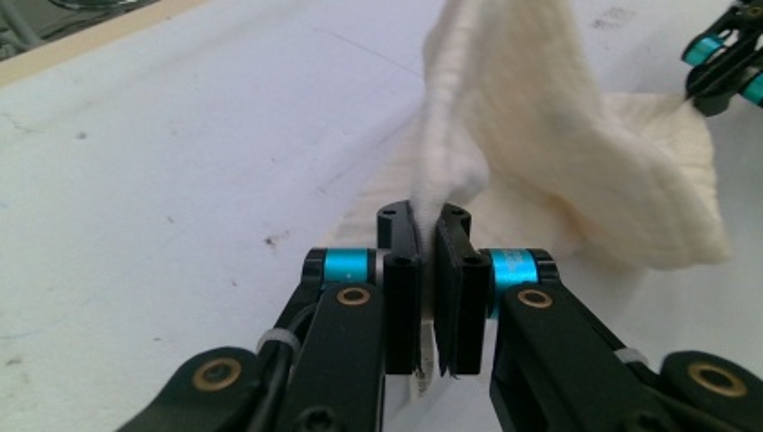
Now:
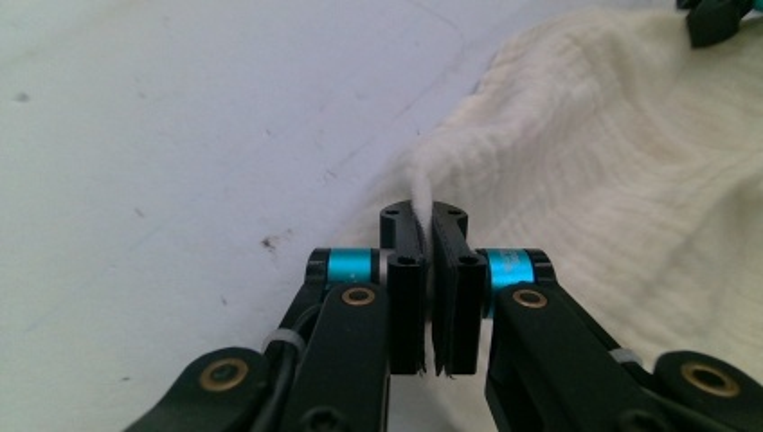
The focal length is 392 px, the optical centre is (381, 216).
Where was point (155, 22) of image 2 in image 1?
[186, 78]
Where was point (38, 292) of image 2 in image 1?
[91, 277]
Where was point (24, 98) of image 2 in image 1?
[82, 136]
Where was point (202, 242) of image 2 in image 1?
[218, 240]
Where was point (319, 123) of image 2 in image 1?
[313, 152]
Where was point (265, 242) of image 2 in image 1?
[267, 240]
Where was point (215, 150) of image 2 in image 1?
[230, 173]
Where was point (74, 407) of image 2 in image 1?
[117, 360]
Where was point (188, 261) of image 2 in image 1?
[207, 255]
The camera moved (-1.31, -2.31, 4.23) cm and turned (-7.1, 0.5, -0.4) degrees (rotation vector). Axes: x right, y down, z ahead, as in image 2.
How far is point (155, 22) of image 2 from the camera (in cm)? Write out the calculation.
Same point in image 1: (186, 78)
Lens distortion: small
Without the rotation = (186, 78) rotated by (7.1, -0.5, 0.4) degrees = (172, 18)
Parallax in x = 172 − 155 = 17 px
Pixels from centre = 172 − 381 = -209 px
Depth = (focal length × move right − pixels from centre × move ahead) / parallax = (392 × (-1.31) − (-209) × 4.23) / 17 = (-513.52 − (-884.07)) / 17 = 370.55 / 17 = 21.8 cm
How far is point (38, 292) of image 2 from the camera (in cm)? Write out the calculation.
Same point in image 1: (91, 277)
Lens distortion: small
Without the rotation = (91, 277) rotated by (7.1, -0.5, 0.4) degrees = (89, 226)
Parallax in y = 226 − 292 = -66 px
Pixels from centre = 226 − 216 = 10 px
Depth = (focal length × move down − pixels from centre × move ahead) / parallax = (392 × (-2.31) − 10 × 4.23) / (-66) = (-905.52 − 42.3) / (-66) = -947.82 / (-66) = 14.4 cm
